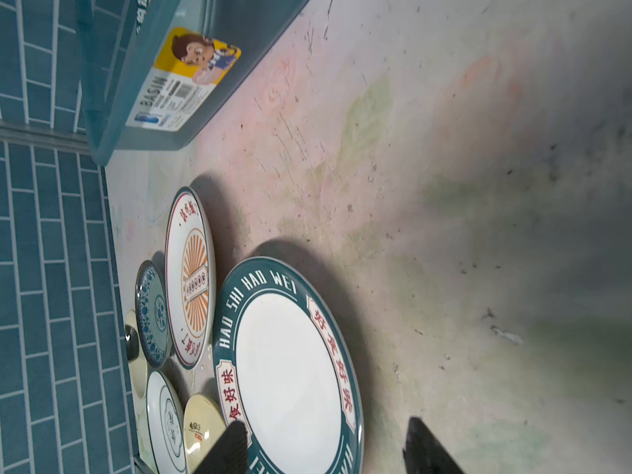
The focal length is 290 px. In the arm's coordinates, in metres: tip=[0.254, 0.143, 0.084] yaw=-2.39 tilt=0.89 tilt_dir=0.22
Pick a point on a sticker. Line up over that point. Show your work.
Sticker: pixel (195, 59)
Going straight down, the gripper lands at: (426, 367)
Gap right in the image ≈ -0.140 m
Gap up in the image ≈ 0.176 m
Image right, in the arm's axes = (cos(yaw), sin(yaw)) = (cos(-2.39), sin(-2.39)) = (-0.731, -0.683)
Image up, in the arm's axes = (-sin(yaw), cos(yaw)) = (0.683, -0.731)
Move = gap right × image right + gap up × image up = -0.140 × (-0.731, -0.683) + 0.176 × (0.683, -0.731) = (0.223, -0.033) m
Goal = tip + move = (0.254, 0.143) + (0.223, -0.033) = (0.477, 0.110) m
Distance to move = √(0.223² + (-0.033)²) = 0.225 m
Lined up to begin with (within 0.02 m)? 0.225 ≥ 0.02, so no
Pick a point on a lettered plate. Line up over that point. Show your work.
Lettered plate: pixel (190, 248)
Going straight down, the gripper lands at: (426, 367)
Gap right in the image ≈ -0.282 m
Gap up in the image ≈ 0.054 m
Image right, in the arm's axes = (cos(yaw), sin(yaw)) = (cos(-2.39), sin(-2.39)) = (-0.731, -0.683)
Image up, in the arm's axes = (-sin(yaw), cos(yaw)) = (0.683, -0.731)
Move = gap right × image right + gap up × image up = -0.282 × (-0.731, -0.683) + 0.054 × (0.683, -0.731) = (0.243, 0.153) m
Goal = tip + move = (0.254, 0.143) + (0.243, 0.153) = (0.497, 0.296) m
Distance to move = √(0.243² + 0.153²) = 0.287 m
Lined up to begin with (within 0.02 m)? 0.287 ≥ 0.02, so no
